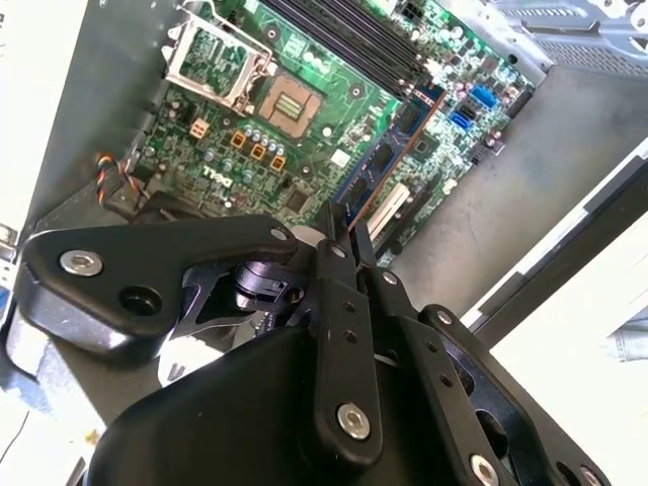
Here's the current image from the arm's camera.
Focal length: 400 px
Prompt: In this image, is the processor chip seen at x=291, y=105 narrower than 7.5 cm?
Response: yep

